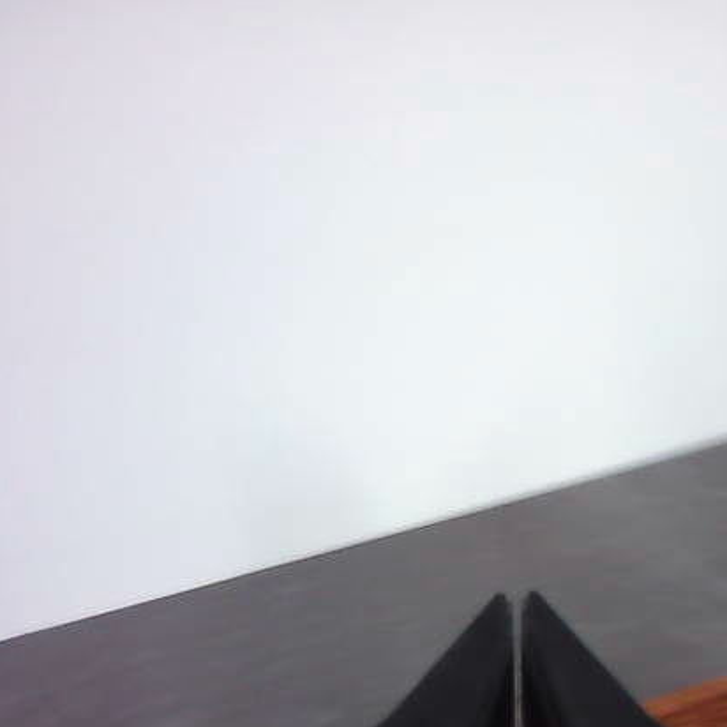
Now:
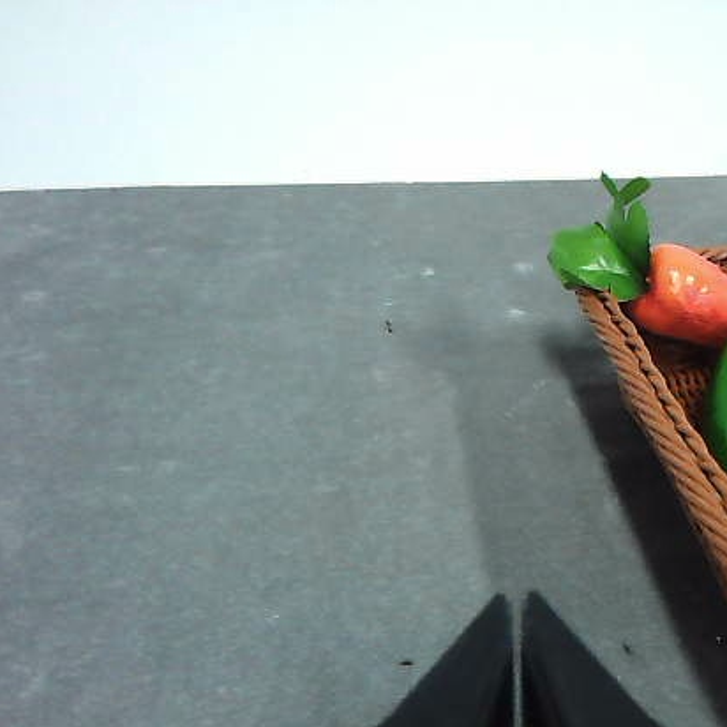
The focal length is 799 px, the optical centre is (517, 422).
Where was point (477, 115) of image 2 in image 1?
[347, 494]
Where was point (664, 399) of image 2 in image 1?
out of view
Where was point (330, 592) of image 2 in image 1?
out of view
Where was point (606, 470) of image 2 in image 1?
out of view
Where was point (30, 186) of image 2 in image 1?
out of view
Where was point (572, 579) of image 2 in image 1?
out of view
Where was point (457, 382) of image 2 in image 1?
out of view
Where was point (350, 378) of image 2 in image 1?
out of view
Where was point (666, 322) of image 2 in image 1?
out of view
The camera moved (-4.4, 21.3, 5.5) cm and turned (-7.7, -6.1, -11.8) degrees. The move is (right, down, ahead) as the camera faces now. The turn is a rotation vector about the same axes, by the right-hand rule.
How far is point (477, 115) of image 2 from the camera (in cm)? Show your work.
Same point in image 1: (347, 494)
Lens distortion: small
Corrected for the turn = (347, 494) rotated by (7.7, 6.1, 11.8) degrees = (434, 360)
Shift in y = 360 - 115 = 245 px
Pixels from centre = 360 - 422 = -62 px
Depth = (focal length * move down - pixels from centre * move ahead) / shift = (799 * 21.3 - (-62) * 5.5) / 245 = (17018.7 - (-341)) / 245 = 17359.7 / 245 = 70.9 cm
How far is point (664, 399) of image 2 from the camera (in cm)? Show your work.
Same point in image 1: out of view, so can't triangulate
Estimated depth: about 29.2 cm
